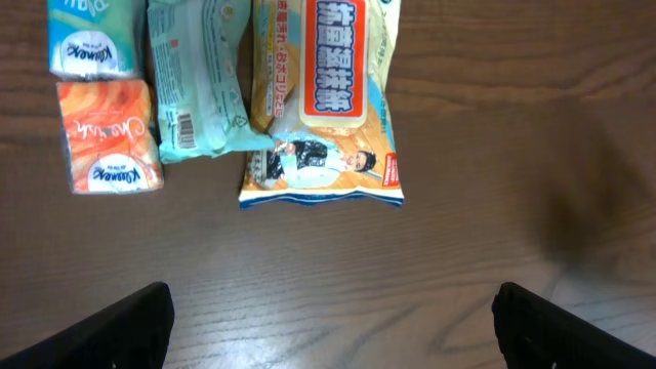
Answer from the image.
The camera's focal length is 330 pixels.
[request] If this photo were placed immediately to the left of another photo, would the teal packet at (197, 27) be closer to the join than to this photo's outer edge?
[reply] no
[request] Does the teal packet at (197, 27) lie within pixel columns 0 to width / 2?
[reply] yes
